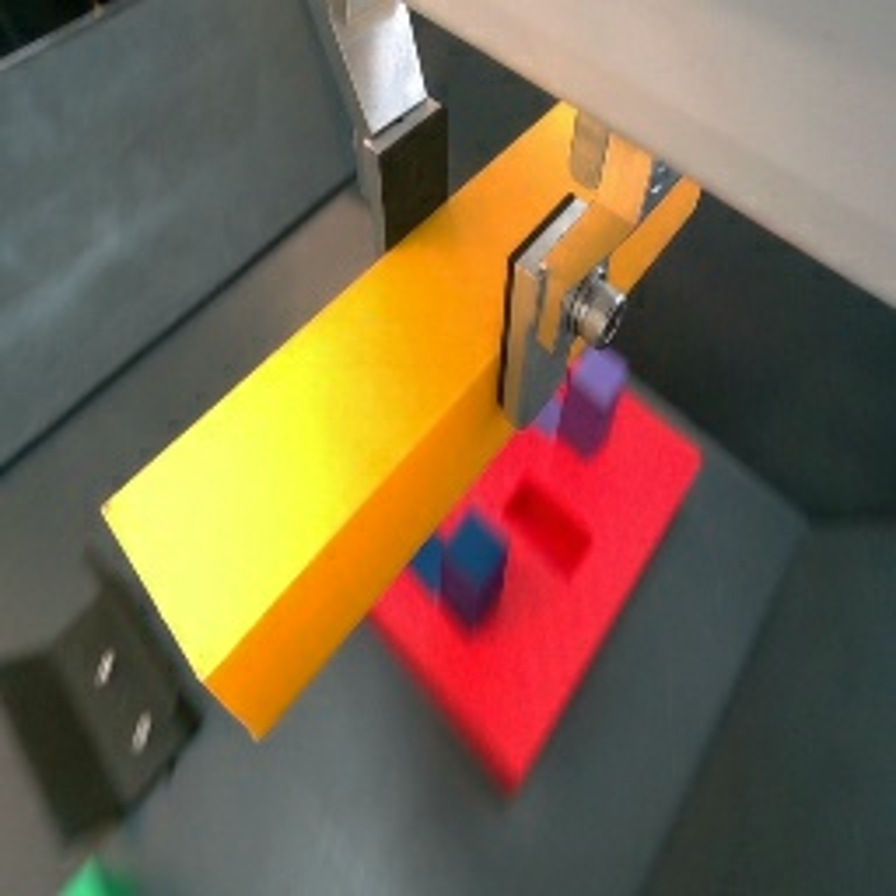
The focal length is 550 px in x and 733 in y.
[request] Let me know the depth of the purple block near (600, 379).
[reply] 37.3 cm
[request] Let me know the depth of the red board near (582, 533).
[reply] 39.6 cm
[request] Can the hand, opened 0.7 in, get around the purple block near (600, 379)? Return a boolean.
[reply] false
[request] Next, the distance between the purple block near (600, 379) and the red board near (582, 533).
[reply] 8.5 cm
